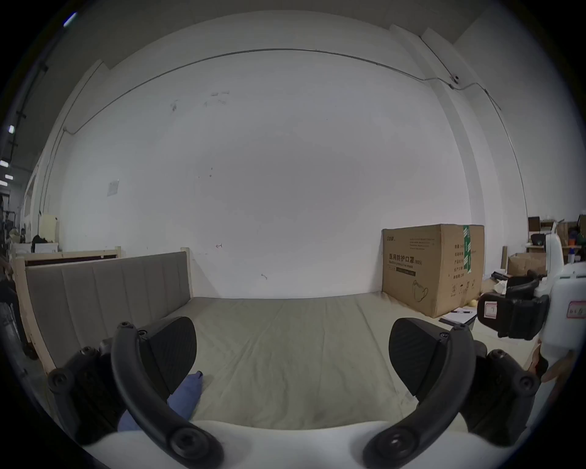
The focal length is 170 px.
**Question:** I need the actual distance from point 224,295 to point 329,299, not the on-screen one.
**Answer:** Roughly 78 cm.

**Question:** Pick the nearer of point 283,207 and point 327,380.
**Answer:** Point 327,380.

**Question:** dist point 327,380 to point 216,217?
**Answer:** Roughly 120 cm.

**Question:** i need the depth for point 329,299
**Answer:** Roughly 117 cm.

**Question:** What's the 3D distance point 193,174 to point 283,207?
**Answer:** Roughly 79 cm.

